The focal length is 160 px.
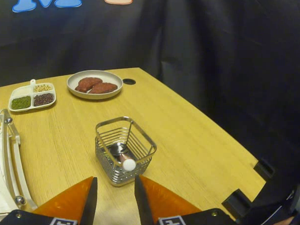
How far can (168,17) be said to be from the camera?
2.849 feet

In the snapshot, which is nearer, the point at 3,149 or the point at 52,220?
the point at 52,220

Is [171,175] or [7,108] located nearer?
[171,175]

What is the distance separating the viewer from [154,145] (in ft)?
0.795

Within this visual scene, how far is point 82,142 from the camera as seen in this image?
1.080 ft

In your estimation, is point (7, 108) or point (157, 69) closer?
point (7, 108)

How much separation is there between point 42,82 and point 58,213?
0.598 metres

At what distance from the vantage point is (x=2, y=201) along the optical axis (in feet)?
0.470

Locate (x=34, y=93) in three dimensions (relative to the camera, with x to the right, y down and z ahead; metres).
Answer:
(-0.361, -0.073, 0.415)

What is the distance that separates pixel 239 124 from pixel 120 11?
3.114 feet

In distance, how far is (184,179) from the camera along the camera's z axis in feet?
0.980

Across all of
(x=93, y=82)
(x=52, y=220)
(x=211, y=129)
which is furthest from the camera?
(x=93, y=82)

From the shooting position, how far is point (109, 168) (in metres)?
0.249

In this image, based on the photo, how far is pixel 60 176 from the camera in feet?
0.794

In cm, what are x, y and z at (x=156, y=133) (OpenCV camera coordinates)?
(1.7, 5.9, 40.5)

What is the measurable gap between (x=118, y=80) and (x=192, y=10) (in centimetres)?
71.8

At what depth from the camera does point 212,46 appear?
78.5 centimetres

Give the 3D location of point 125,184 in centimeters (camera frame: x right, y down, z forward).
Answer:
(-3.9, 15.0, 26.5)

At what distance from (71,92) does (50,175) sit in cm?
33.7

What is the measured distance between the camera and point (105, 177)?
268mm

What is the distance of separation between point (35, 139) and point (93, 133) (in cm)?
14.2

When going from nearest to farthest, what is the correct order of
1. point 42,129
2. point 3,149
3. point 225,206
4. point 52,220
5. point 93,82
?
1. point 52,220
2. point 3,149
3. point 225,206
4. point 42,129
5. point 93,82

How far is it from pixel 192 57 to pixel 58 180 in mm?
929
